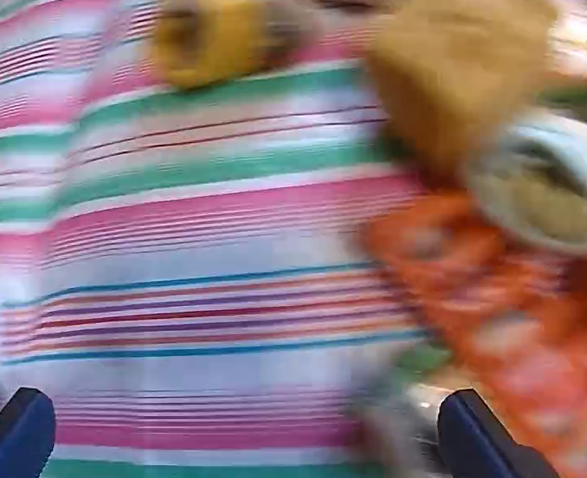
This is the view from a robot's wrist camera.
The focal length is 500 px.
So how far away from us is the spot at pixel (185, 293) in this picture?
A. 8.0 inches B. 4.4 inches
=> A.
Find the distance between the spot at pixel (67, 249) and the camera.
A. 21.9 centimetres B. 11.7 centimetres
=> A.
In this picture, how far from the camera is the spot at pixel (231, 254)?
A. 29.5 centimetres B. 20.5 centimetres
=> B.
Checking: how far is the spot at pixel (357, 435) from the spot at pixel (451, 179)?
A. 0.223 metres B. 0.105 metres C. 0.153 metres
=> B.
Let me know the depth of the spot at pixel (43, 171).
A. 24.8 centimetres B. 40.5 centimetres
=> A.
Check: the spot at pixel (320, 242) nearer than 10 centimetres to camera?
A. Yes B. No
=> B.
